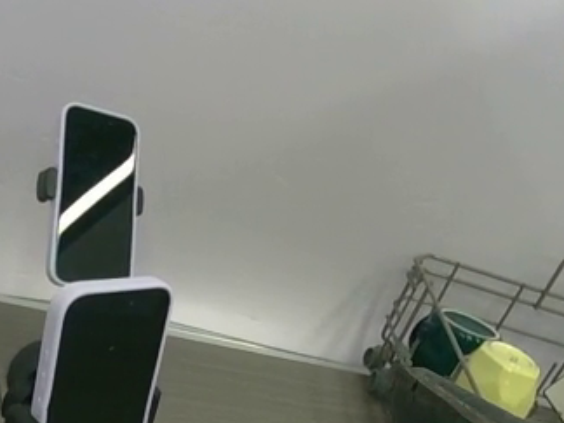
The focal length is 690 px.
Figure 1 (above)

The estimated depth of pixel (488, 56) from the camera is 0.74 m.
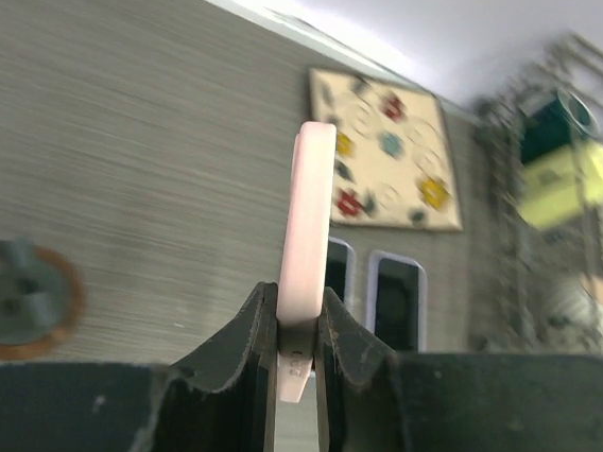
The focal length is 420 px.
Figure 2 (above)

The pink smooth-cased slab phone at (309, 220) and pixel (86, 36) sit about 0.43 m from each other.
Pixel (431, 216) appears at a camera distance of 0.55 m.
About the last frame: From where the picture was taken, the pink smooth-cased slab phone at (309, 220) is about 0.12 m away.
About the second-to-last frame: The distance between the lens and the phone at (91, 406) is 0.34 m.
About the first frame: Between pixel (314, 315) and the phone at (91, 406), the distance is 0.52 m.
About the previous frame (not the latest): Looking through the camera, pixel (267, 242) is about 0.79 m away.
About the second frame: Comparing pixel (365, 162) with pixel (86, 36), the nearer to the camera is pixel (86, 36).
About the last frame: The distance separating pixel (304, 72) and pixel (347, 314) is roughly 0.49 m.
